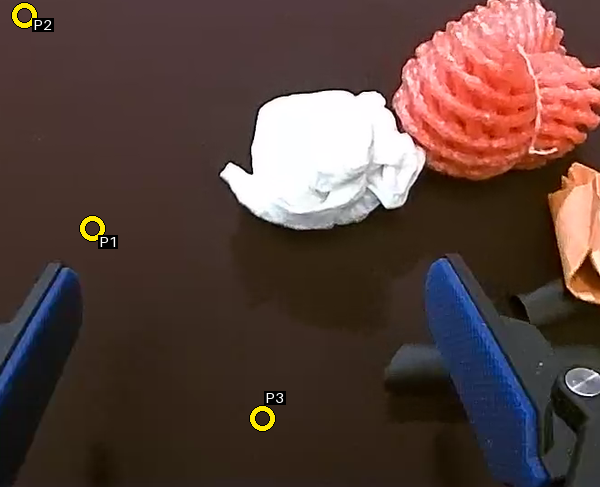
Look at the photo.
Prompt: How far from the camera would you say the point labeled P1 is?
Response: approximately 16.5 centimeters

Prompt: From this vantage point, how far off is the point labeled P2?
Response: approximately 22.9 centimeters

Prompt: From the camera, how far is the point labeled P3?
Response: approximately 13.5 centimeters

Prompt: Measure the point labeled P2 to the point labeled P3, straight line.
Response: approximately 21.6 centimeters

